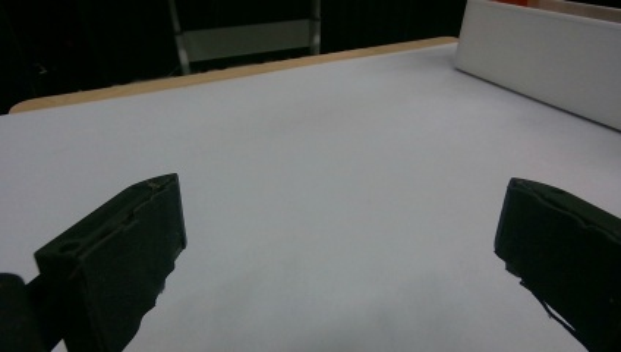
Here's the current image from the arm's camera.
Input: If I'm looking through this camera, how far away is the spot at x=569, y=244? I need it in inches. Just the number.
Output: 2.7
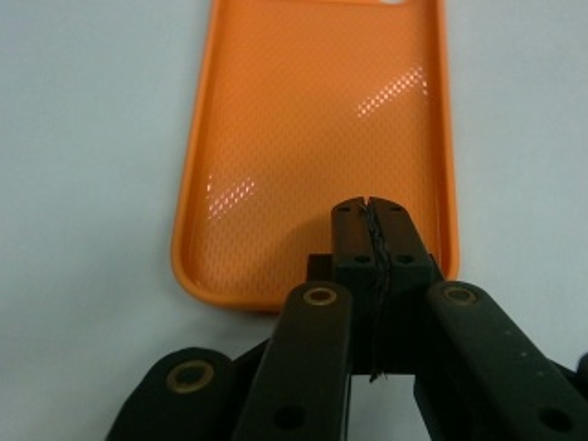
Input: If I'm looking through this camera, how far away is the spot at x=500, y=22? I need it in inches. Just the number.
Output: 5.4
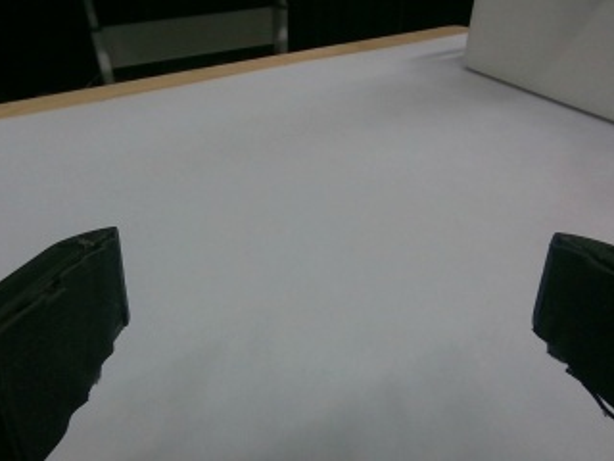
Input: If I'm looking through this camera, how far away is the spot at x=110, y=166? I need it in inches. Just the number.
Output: 11.4
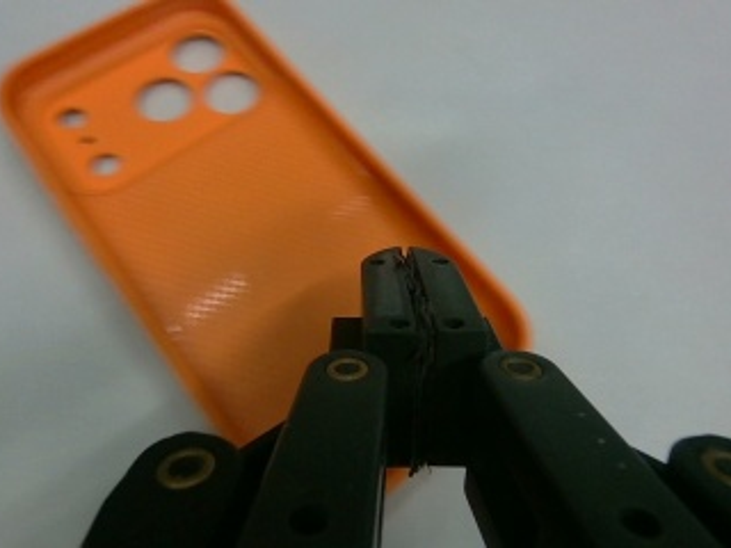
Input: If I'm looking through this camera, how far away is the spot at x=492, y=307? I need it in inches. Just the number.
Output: 5.2
